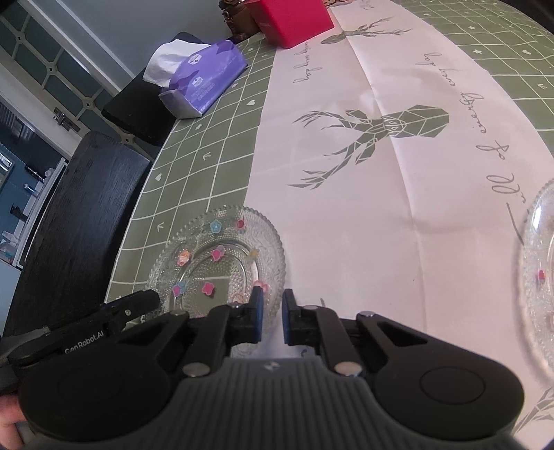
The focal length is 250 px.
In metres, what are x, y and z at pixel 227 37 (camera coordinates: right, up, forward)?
(-0.158, 0.685, 0.707)

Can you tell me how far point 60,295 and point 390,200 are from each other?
413mm

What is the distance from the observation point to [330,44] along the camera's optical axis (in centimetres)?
34.8

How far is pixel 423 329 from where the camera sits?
0.127 metres

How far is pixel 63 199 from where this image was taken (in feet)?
1.039

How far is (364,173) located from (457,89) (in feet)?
0.512

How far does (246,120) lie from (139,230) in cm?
20.9

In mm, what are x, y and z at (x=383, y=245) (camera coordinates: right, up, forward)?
(74, -8, 164)

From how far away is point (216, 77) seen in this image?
0.394 metres

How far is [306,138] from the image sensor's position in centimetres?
25.1

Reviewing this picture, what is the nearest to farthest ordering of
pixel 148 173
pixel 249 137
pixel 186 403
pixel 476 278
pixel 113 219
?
pixel 186 403 → pixel 476 278 → pixel 249 137 → pixel 113 219 → pixel 148 173

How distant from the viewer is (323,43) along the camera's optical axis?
36.0cm

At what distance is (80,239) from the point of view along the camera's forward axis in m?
0.321

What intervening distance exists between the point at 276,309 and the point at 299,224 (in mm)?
72

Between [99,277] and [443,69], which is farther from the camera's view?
[99,277]

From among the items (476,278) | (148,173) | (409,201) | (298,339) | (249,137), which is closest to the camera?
(298,339)

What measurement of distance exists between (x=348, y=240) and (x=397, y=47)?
309 mm

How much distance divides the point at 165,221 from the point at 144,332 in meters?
0.249

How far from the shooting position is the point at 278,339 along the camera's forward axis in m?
0.158

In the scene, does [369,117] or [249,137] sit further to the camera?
[249,137]

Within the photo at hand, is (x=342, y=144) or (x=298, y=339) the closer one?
(x=298, y=339)

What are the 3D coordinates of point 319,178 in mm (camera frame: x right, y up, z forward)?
(40, 48, 219)

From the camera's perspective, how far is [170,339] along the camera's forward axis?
0.229 ft
